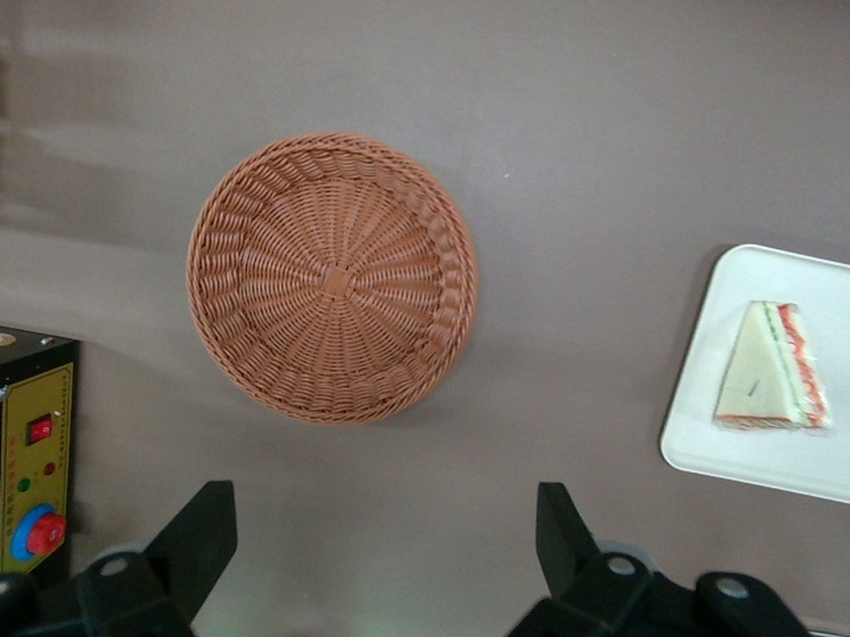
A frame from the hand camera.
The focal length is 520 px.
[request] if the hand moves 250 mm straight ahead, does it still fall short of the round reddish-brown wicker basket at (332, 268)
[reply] yes
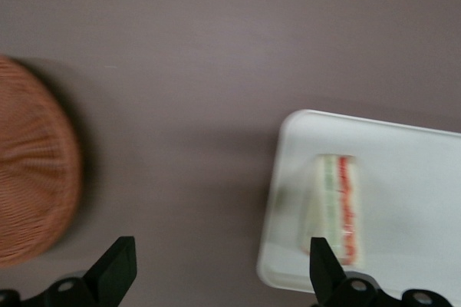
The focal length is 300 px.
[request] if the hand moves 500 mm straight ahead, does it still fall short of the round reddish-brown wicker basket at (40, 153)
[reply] no
